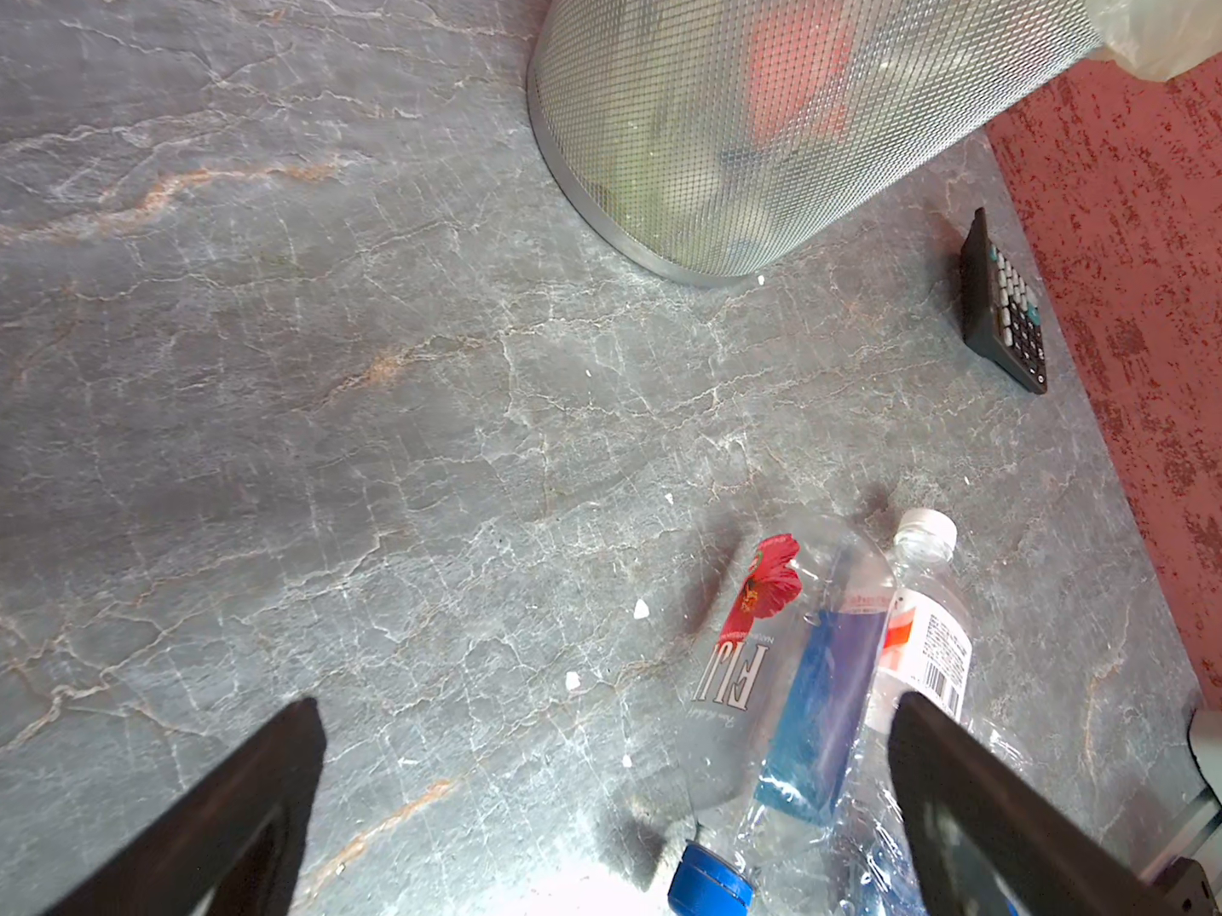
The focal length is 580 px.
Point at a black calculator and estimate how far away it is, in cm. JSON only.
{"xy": [1000, 300], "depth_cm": 53.7}
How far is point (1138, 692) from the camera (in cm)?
49.1
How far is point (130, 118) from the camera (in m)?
0.250
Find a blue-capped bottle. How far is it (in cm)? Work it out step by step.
Pixel: (785, 672)
Endpoints: (687, 697), (853, 744)
Span in the image = √((853 − 687)² + (744 − 697)²) = 173 px
Actual span ≈ 7.4 cm
Depth = focal length × actual span ÷ span in the image = 580 × 7.4 ÷ 173 = 24.8 cm
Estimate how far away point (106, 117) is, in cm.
24.6
